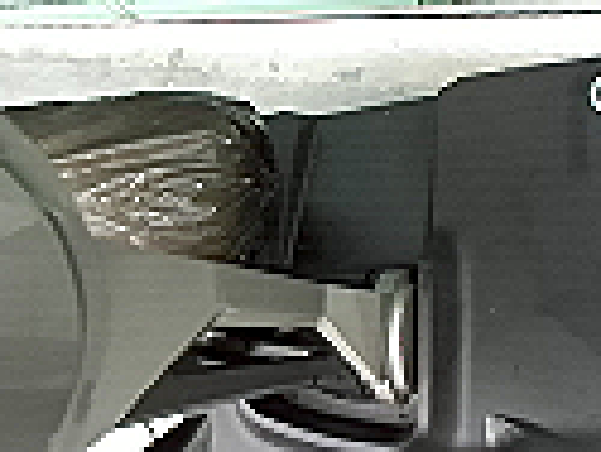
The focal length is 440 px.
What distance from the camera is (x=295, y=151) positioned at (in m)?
0.551

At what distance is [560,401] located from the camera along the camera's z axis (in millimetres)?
368

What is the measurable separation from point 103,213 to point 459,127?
1.162ft

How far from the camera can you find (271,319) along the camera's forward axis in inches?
9.68

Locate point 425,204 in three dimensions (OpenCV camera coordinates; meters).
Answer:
(0.129, -0.023, 0.452)

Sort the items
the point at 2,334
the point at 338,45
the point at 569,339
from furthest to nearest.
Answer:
the point at 338,45, the point at 569,339, the point at 2,334

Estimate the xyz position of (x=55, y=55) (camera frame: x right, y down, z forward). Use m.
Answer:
(-0.876, -0.612, 1.543)

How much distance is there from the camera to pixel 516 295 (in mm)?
395

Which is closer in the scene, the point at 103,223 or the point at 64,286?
the point at 64,286

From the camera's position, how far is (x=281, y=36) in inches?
38.79

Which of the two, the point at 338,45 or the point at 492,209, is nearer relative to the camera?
the point at 492,209

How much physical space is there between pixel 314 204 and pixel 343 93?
41.5 centimetres

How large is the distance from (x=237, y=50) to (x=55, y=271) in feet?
3.373

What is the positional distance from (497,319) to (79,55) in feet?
5.104

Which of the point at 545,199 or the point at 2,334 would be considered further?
the point at 545,199

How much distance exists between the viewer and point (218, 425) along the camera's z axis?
490 mm

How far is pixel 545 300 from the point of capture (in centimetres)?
38.6

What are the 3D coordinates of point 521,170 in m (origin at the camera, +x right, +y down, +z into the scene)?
(0.210, -0.053, 0.415)

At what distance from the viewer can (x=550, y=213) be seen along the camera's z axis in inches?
15.66

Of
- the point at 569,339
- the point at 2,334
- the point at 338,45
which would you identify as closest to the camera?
the point at 2,334

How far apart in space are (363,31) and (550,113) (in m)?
0.549

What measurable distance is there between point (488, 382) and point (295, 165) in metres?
0.317

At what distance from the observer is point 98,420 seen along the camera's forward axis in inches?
5.88
